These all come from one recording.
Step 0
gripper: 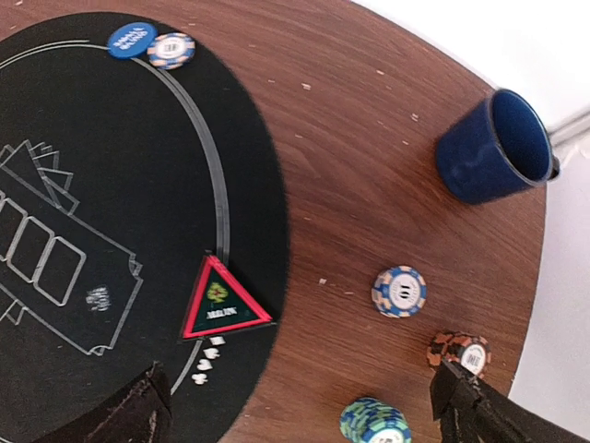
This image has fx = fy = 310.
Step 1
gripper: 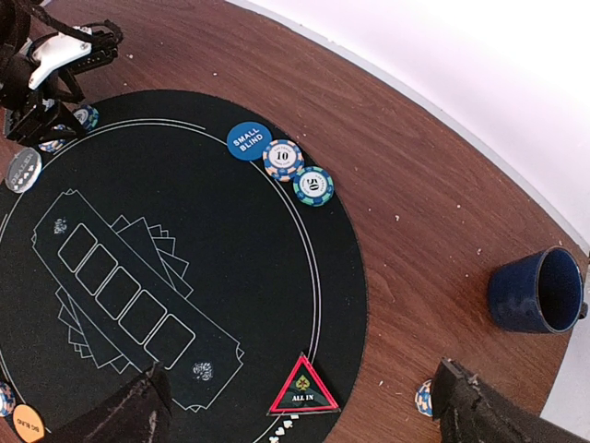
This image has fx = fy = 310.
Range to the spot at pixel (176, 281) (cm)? The camera depth at the spot at pixel (176, 281) is 27.8 cm.
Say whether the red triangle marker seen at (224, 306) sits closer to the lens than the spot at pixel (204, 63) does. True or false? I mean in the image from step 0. True.
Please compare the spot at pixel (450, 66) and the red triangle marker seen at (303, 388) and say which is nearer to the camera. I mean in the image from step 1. Between the spot at pixel (450, 66) and the red triangle marker seen at (303, 388), the one that comes first in depth is the red triangle marker seen at (303, 388).
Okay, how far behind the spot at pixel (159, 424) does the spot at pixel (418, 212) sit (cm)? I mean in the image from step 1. The depth gap between the spot at pixel (159, 424) and the farther spot at pixel (418, 212) is 25.1 cm.
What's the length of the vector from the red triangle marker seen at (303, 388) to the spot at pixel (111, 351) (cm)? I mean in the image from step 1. Going straight from the red triangle marker seen at (303, 388) to the spot at pixel (111, 351) covers 18.9 cm.
